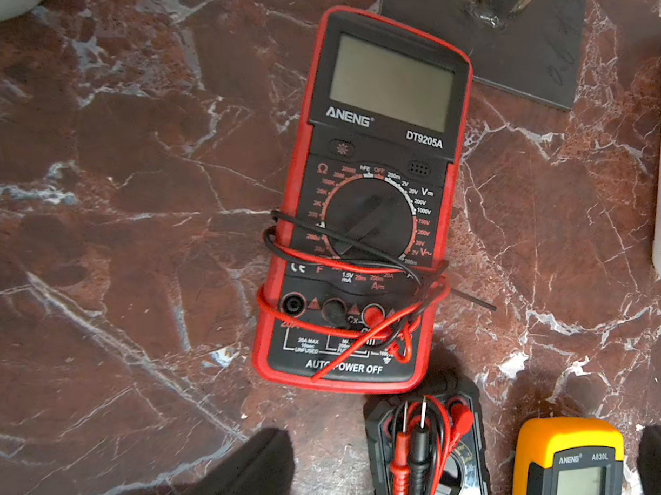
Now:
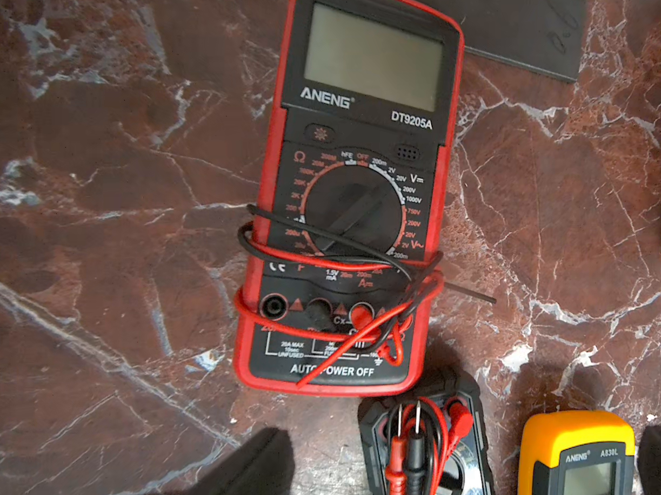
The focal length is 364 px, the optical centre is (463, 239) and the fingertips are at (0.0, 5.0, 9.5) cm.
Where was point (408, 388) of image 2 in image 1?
[413, 387]
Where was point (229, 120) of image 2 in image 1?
[255, 133]
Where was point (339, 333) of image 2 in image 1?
[353, 330]
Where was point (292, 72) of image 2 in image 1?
[319, 92]
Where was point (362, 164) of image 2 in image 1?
[378, 177]
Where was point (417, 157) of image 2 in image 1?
[428, 173]
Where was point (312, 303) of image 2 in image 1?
[328, 302]
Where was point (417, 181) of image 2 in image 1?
[427, 194]
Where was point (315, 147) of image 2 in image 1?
[337, 160]
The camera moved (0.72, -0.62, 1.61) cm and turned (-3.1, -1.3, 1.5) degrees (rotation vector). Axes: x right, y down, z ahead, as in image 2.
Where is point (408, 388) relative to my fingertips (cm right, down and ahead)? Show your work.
In image 1: (413, 387)
Lens distortion: small
Without the rotation = (413, 387) rotated by (3.1, 1.3, -1.5) degrees = (426, 365)
Parallax in y = 365 − 388 = -23 px
Pixels from centre = 365 − 239 = 126 px
Depth = (focal length × move down − pixels from centre × move ahead) ÷ parallax = (364 × (-0.62) − 126 × 1.61) ÷ (-23) = (-225.68 − 202.86) ÷ (-23) = -428.54 ÷ (-23) = 18.6 cm
Right of the camera ≈ -2.8 cm
Down from the camera ≈ 7.2 cm
From the fingertips = (right, down, depth) − fingertips = (-2.8, 7.2, 18.6) − (0.0, 5.0, 9.5) = (-2.8, 2.2, 9.1) cm
Between the fingers? no
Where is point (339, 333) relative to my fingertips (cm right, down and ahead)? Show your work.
In image 1: (353, 330)
Lens distortion: small
Without the rotation = (353, 330) rotated by (3.1, 1.3, -1.5) degrees = (365, 311)
Parallax in x = 365 − 339 = 26 px
Pixels from centre = 365 − 463 = -98 px
Depth = (focal length × move right − pixels from centre × move ahead) ÷ parallax = (364 × 0.72 − (-98) × 1.61) ÷ 26 = (262.08 − (-157.78)) ÷ 26 = 419.86 ÷ 26 = 16.1 cm
Right of the camera ≈ -5.5 cm
Down from the camera ≈ 3.9 cm
From the fingertips = (right, down, depth) − fingertips = (-5.5, 3.9, 16.1) − (0.0, 5.0, 9.5) = (-5.5, -1.1, 6.6) cm
Between the fingers? no
